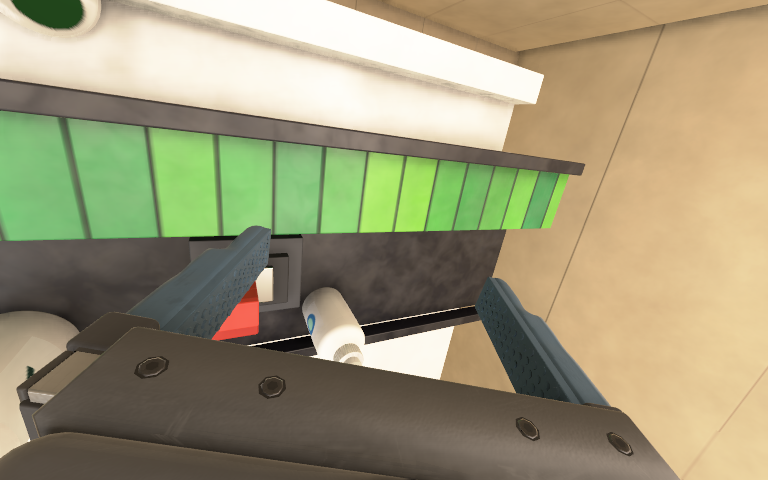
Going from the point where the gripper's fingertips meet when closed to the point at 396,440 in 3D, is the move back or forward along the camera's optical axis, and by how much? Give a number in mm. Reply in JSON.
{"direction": "back", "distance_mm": 102}

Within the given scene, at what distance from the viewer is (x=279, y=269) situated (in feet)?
1.254

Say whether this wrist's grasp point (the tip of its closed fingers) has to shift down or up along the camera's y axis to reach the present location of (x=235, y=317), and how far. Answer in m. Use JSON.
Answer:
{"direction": "down", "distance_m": 0.054}

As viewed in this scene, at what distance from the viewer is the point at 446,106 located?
1.755ft

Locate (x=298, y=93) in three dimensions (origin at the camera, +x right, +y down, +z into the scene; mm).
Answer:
(-123, -211, 424)

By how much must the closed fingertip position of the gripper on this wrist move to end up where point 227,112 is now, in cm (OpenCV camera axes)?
(-12.9, -12.2, 9.6)

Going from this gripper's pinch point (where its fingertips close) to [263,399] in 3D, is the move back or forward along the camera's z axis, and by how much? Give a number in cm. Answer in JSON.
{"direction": "back", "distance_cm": 10.1}

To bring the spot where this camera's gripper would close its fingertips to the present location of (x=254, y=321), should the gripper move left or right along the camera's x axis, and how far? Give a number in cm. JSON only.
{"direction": "left", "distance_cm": 11.7}

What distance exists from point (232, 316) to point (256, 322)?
0.87 inches

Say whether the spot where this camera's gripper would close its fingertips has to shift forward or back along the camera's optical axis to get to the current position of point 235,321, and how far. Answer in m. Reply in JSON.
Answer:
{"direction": "forward", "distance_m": 0.113}

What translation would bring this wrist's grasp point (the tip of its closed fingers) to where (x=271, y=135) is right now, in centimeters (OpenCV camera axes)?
(-10.0, -11.0, 11.6)

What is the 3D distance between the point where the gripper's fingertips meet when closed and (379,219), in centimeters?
22.7

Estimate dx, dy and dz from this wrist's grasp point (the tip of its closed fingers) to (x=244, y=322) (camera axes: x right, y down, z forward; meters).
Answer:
(-0.125, 0.060, 0.117)

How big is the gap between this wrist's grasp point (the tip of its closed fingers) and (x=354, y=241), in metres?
0.327

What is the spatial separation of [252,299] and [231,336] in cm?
4.3

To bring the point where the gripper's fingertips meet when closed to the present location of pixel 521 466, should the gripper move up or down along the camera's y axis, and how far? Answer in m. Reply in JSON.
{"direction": "down", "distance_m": 0.024}

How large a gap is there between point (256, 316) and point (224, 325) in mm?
27

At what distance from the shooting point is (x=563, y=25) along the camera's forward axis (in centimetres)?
110.0

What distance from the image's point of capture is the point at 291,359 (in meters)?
0.060

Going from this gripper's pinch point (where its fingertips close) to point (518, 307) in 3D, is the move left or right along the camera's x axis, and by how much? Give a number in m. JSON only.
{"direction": "right", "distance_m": 0.062}
